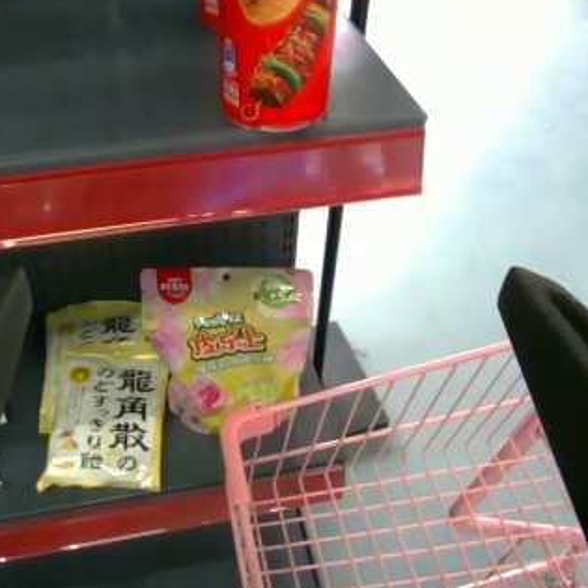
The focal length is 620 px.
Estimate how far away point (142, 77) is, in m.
0.419
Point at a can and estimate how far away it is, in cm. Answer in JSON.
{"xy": [277, 4], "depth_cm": 30.7}
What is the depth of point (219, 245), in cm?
80.8
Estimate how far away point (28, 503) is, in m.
0.657
